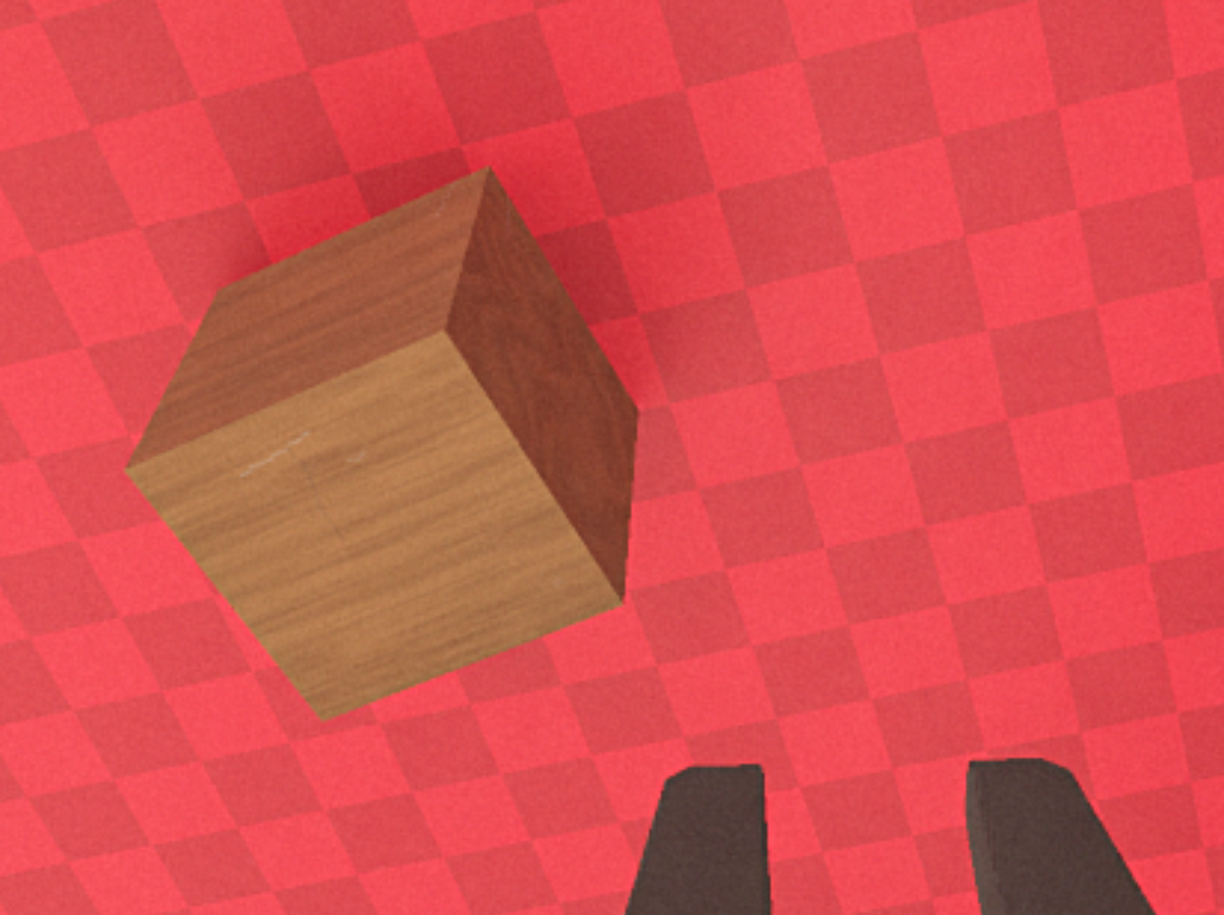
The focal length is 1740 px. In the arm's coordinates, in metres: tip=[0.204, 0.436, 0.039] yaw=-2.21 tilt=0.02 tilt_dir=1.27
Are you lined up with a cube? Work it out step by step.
Cube: pixel (398, 451)
Where the gripper would land: (802, 148)
Offset right in the picture ≈ -0.045 m
Offset up in the picture ≈ -0.017 m
Picture right, in the arm's axes = (cos(yaw), sin(yaw)) = (cos(-2.21), sin(-2.21)) = (-0.597, -0.803)
Picture up, in the arm's axes = (-sin(yaw), cos(yaw)) = (0.803, -0.597)
Move = offset right · picture right + offset up · picture up = -0.045 · (-0.597, -0.803) + (-0.017) · (0.803, -0.597) = (0.013, 0.046) m
Target = tip + move = (0.204, 0.436) + (0.013, 0.046) = (0.217, 0.482) m
Length of the move = √(0.013² + 0.046²) = 0.048 m
Lined up (within 0.02 m)? 0.048 ≥ 0.02, so no
